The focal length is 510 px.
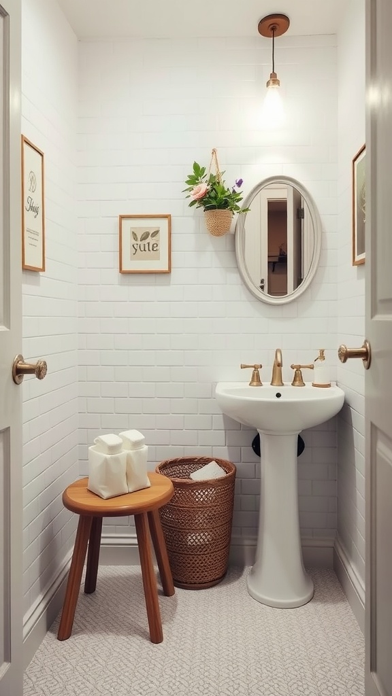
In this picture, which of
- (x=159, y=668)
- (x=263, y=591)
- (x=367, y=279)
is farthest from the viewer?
(x=263, y=591)

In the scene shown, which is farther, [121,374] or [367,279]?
[121,374]

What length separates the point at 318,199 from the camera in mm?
2508

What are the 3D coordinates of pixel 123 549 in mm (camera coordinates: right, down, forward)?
(-360, 1002, 2545)

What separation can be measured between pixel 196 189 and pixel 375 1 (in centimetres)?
132

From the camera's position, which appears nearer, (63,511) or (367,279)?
(367,279)

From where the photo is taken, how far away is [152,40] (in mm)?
2498

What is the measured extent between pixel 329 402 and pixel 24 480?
48.0 inches

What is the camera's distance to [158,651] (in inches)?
72.8

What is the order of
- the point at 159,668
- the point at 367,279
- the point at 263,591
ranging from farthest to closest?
the point at 263,591 → the point at 159,668 → the point at 367,279

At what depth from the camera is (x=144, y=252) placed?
99.5 inches

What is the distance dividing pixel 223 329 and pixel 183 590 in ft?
4.01

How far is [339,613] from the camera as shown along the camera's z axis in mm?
2100

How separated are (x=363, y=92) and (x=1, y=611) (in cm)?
214

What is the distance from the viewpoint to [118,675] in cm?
173

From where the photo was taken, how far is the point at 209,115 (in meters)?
2.52

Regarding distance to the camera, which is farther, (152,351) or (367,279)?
(152,351)

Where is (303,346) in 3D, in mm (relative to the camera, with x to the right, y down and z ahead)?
(535, -5, 2541)

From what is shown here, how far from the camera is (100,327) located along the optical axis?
2.57 meters

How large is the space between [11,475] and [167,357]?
1.46 m

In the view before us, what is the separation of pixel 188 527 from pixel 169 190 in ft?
5.24

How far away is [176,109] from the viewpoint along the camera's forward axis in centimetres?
252

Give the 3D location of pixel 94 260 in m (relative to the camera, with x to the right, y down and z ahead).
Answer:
(-0.50, -0.44, 2.55)
